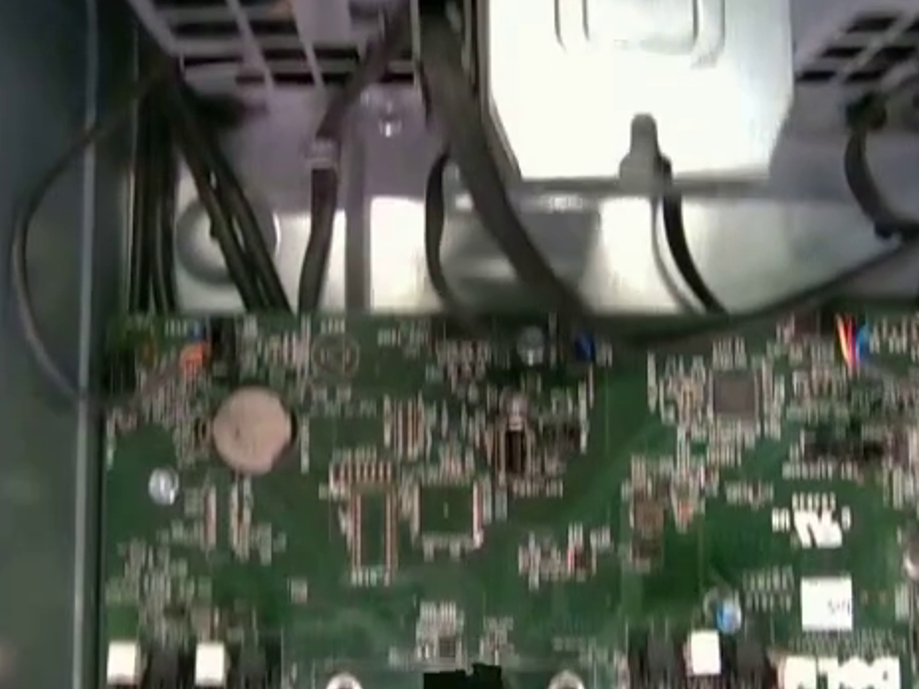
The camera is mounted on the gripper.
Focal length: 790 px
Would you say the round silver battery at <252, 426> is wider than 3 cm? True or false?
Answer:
false
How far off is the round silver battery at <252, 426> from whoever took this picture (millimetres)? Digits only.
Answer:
196
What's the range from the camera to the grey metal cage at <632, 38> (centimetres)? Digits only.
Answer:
12.3
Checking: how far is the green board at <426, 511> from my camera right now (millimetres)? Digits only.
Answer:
200
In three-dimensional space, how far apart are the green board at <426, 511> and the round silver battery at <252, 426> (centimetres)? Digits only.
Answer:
4.9
